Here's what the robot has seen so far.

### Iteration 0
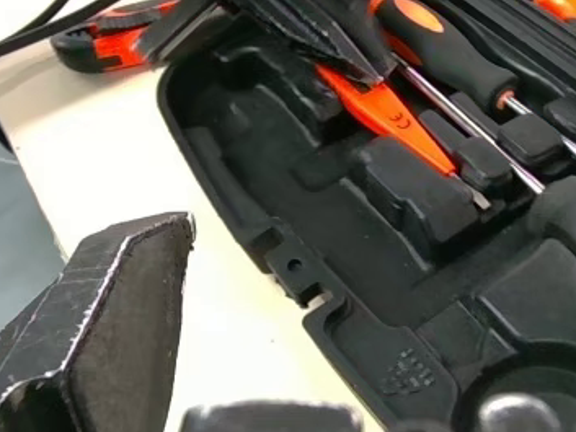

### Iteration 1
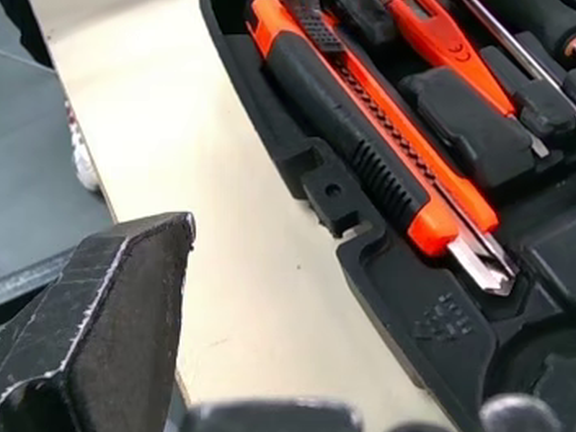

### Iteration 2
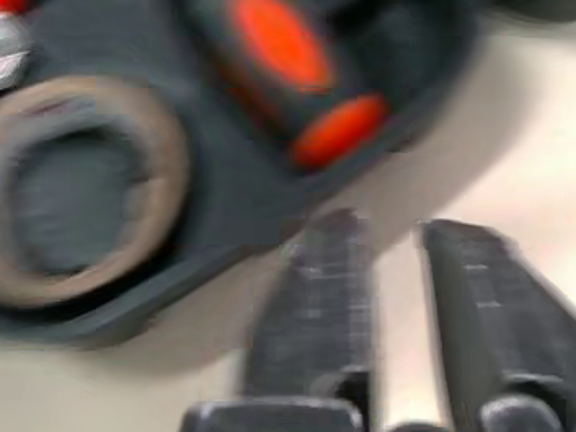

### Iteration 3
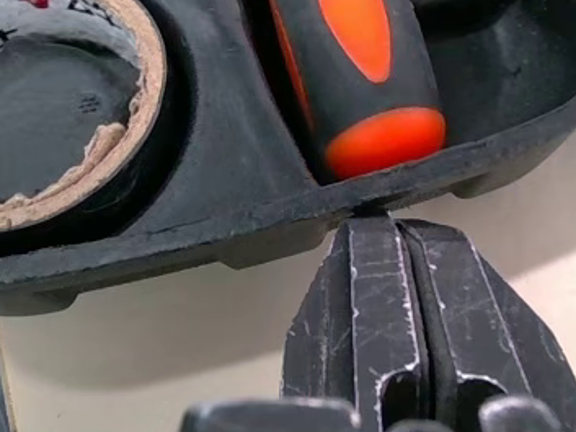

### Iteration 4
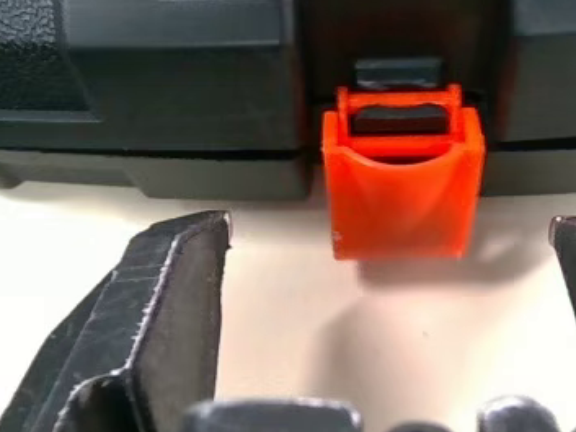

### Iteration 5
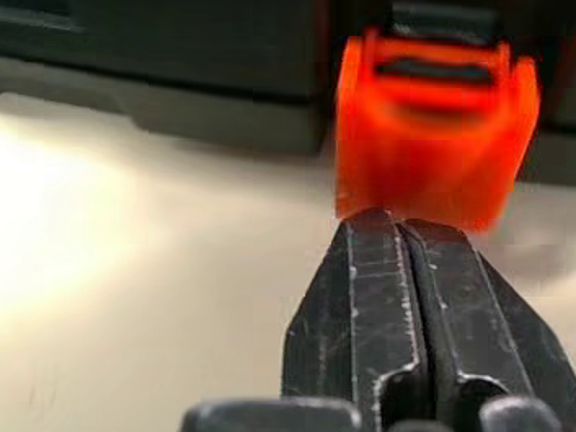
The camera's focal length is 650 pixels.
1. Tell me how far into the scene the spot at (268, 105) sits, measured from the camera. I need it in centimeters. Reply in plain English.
Roughly 11 cm.
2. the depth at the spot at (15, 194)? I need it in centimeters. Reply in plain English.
14 cm.
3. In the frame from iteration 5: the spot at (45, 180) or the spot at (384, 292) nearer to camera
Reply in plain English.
It's the spot at (384, 292).
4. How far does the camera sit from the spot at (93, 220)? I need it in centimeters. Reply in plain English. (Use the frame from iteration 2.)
I'd say 15 cm.
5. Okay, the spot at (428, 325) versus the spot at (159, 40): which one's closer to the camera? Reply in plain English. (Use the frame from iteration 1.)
The spot at (428, 325) is nearer the lens.
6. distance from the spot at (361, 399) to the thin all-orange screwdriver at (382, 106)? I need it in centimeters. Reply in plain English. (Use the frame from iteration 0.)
About 12 cm, straight-line.
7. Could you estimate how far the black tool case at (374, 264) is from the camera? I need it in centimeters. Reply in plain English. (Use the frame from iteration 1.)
Somewhere near 19 cm.
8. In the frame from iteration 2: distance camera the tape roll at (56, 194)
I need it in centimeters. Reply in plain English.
It's about 16 cm away.
